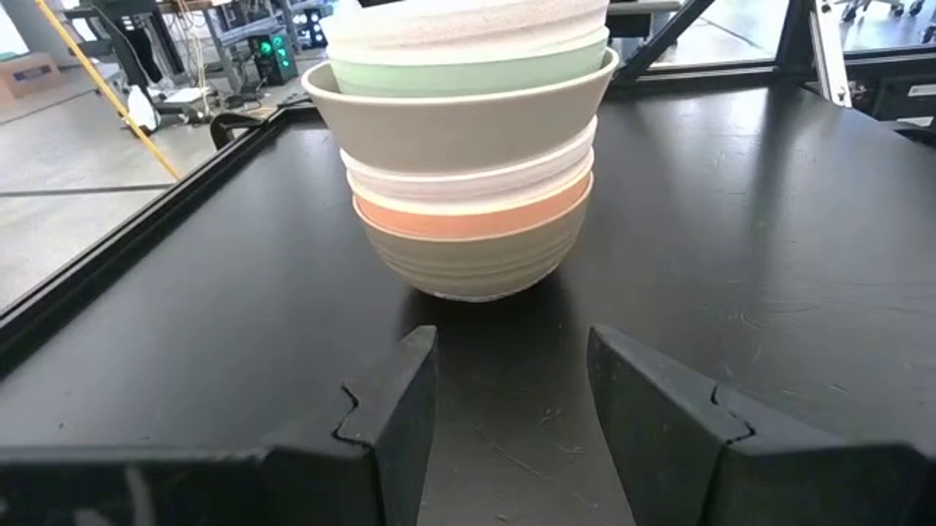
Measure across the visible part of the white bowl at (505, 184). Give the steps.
Actual size ≈ 13.6 cm
Edges: (353, 188), (593, 156)
Size in pixels = √((593 - 353)² + (188 - 156)²) = 242 px
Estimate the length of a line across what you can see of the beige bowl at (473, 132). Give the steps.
Actual size ≈ 13.5 cm
Edges: (325, 121), (597, 107)
Size in pixels = √((597 - 325)² + (121 - 107)²) = 272 px
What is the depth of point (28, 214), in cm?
313.1
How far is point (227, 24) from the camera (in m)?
5.126
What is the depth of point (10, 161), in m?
4.122
